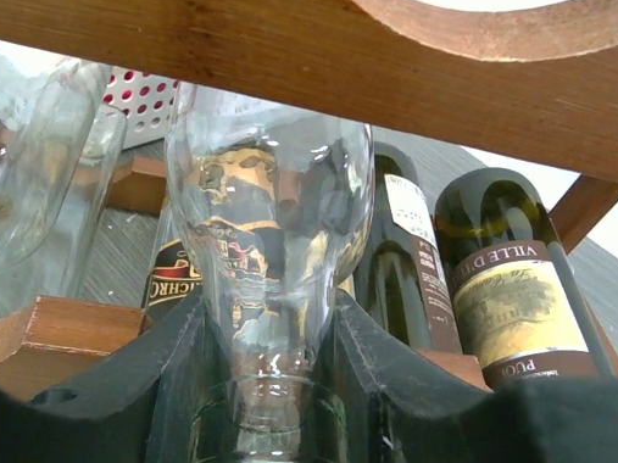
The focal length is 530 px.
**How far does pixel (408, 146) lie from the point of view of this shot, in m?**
0.550 metres

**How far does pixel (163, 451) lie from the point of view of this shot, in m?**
0.074 metres

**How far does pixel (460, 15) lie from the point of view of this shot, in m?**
0.083 metres

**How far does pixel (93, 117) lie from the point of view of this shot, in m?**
0.197 metres

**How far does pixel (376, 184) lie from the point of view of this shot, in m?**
0.320 metres

